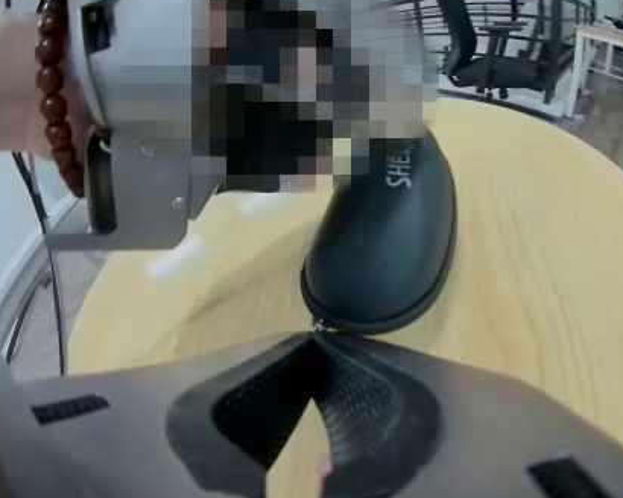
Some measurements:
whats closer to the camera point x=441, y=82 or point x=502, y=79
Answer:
Point x=502, y=79.
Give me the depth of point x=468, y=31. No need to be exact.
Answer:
904 millimetres.
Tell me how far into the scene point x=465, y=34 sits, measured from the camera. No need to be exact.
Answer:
902 millimetres.
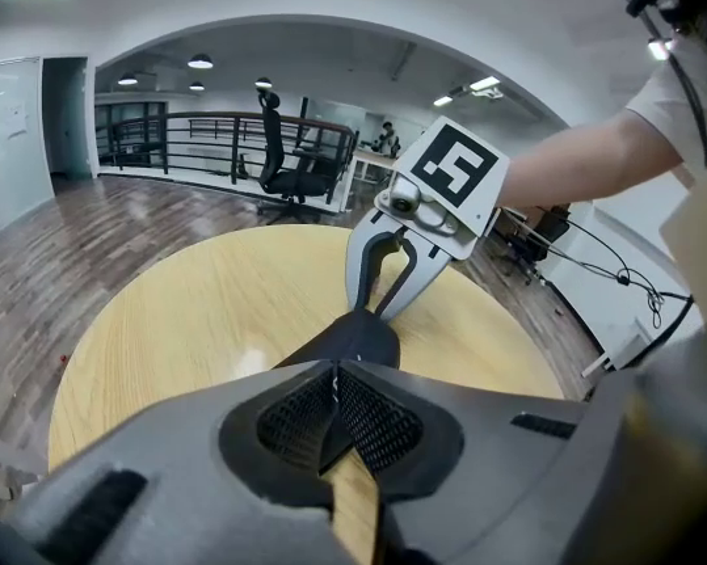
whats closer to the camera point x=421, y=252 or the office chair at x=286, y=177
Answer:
Point x=421, y=252.
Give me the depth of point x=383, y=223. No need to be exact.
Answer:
187 millimetres.
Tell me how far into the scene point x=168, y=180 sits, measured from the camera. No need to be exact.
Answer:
1864 millimetres.
